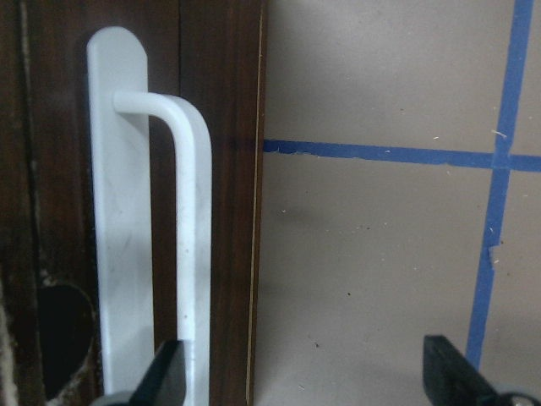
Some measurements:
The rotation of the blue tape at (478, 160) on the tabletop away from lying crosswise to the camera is 3°.
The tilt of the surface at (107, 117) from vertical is 7°.
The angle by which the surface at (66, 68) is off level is 90°.
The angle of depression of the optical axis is 68°.
